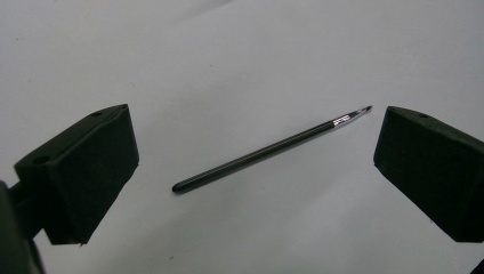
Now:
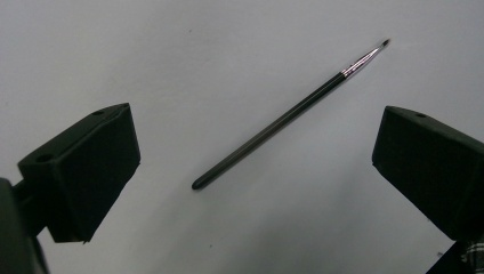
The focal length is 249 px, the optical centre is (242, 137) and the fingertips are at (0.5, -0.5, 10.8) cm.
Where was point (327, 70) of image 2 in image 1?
[318, 118]
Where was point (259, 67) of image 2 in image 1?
[261, 103]
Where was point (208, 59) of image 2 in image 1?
[219, 88]
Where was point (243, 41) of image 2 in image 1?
[252, 82]
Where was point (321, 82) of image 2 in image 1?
[313, 125]
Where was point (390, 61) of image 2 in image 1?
[373, 123]
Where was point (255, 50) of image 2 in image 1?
[260, 91]
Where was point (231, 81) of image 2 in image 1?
[234, 108]
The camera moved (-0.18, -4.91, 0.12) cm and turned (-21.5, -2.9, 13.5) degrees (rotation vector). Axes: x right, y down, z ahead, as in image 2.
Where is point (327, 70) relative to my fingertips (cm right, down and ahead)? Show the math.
Match in image 1: (318, 118)
Lens distortion: small
With the camera's turn undone = (318, 118) rotated by (21.5, 2.9, -13.5) degrees = (323, -7)
Shift in y = -7 - 70 = -77 px
Pixels from centre = -7 - 137 = -144 px
Depth = (focal length · move down - pixels from centre · move ahead) / shift = (249 · (-4.91) - (-144) · 0.12) / (-77) = (-1222.59 - (-17.28)) / (-77) = -1205.31 / (-77) = 15.7 cm
Right of the camera = (x - centre x) · depth / focal length = (327 - 242) · 15.7 / 249 = 5.4 cm
Down from the camera = (y - centre y) · depth / focal length = (70 - 137) · 15.7 / 249 = -4.2 cm
Offset = (right, down, depth) - fingertips = (5.4, -4.2, 15.7) - (0.5, -0.5, 10.8) = (4.9, -3.7, 4.9) cm
Between the fingers? no
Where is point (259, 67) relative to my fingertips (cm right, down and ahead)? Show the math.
Match in image 1: (261, 103)
Lens distortion: small
With the camera's turn undone = (261, 103) rotated by (21.5, 2.9, -13.5) degrees = (255, -8)
Shift in y = -8 - 67 = -75 px
Pixels from centre = -8 - 137 = -145 px
Depth = (focal length · move down - pixels from centre · move ahead) / shift = (249 · (-4.91) - (-145) · 0.12) / (-75) = (-1222.59 - (-17.4)) / (-75) = -1205.19 / (-75) = 16.1 cm
Right of the camera = (x - centre x) · depth / focal length = (259 - 242) · 16.1 / 249 = 1.1 cm
Down from the camera = (y - centre y) · depth / focal length = (67 - 137) · 16.1 / 249 = -4.5 cm
Offset = (right, down, depth) - fingertips = (1.1, -4.5, 16.1) - (0.5, -0.5, 10.8) = (0.6, -4.0, 5.3) cm
Between the fingers? no
